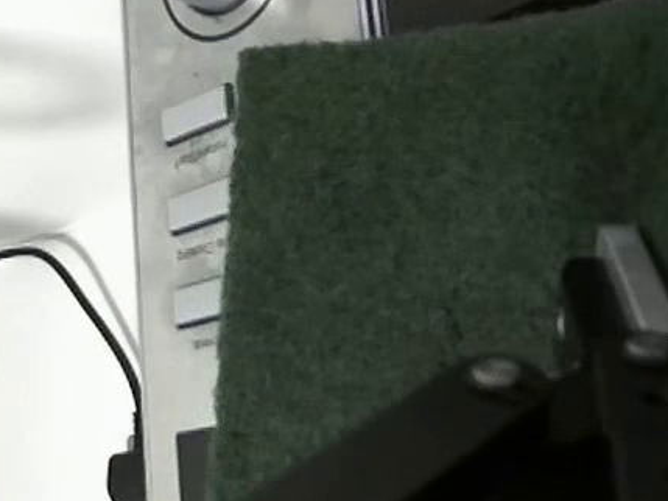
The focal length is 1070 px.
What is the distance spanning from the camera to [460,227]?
17.8 cm

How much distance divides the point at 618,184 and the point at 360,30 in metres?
0.08

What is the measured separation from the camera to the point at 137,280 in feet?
0.85

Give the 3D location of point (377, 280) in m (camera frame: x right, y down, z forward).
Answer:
(0.008, 0.005, 0.185)

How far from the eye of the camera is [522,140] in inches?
6.81

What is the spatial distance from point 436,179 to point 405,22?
4.7 centimetres

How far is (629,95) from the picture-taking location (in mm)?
165

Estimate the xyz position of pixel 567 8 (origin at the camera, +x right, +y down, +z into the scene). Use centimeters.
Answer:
(4.3, -4.4, 18.9)

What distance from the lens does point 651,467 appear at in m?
0.10

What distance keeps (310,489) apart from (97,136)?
550 millimetres

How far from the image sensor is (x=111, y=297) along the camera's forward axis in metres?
0.81

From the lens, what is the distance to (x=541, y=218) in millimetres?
171

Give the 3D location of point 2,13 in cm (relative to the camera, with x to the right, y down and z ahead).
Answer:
(-14.2, -10.3, 46.7)

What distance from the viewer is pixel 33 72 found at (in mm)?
531

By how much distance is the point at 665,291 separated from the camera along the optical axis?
142 mm
